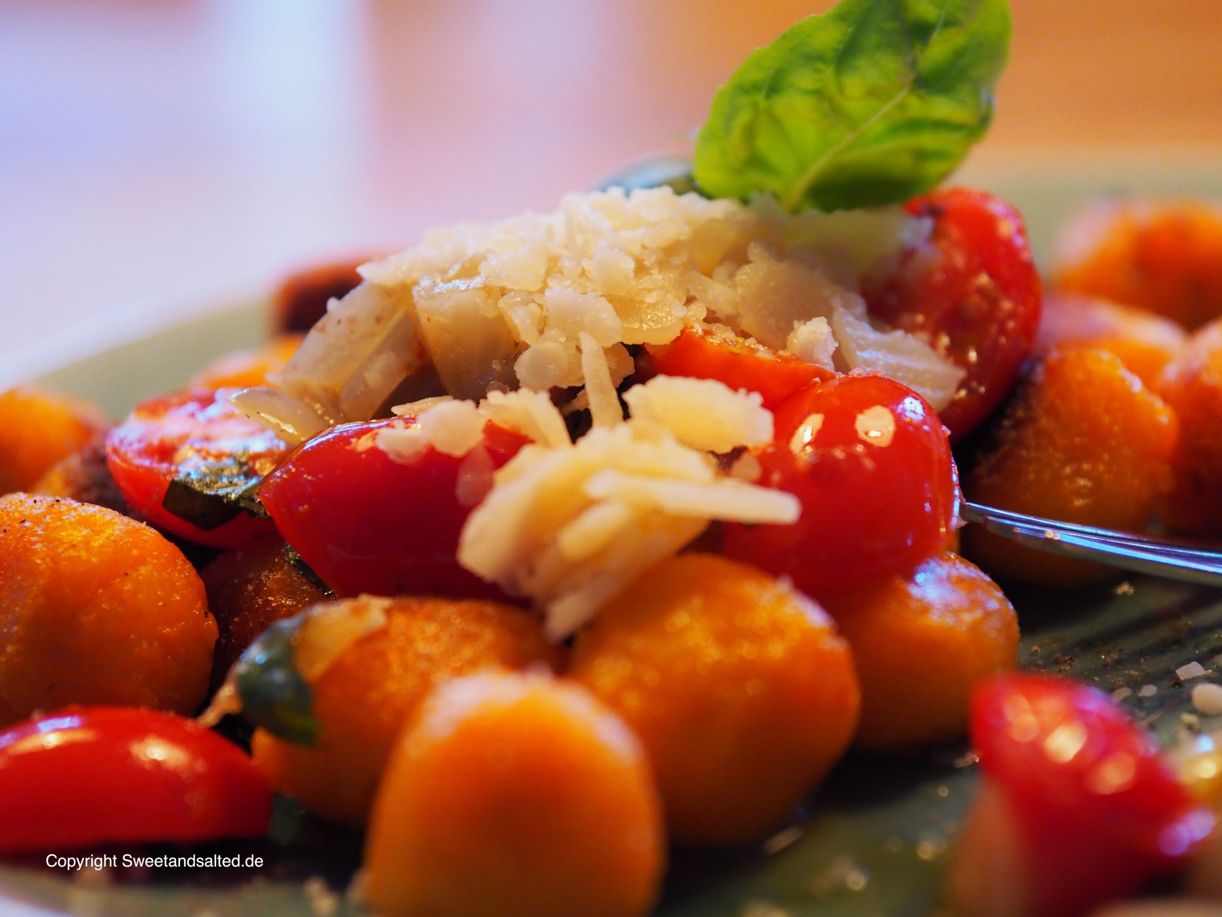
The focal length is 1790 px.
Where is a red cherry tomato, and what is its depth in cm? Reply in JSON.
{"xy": [382, 510], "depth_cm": 16.2}
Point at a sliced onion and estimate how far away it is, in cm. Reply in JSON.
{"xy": [358, 354], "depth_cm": 18.4}
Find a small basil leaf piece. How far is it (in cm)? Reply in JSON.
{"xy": [276, 685], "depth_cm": 14.6}
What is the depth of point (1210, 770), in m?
0.141
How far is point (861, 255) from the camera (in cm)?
19.7
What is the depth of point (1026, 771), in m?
0.129
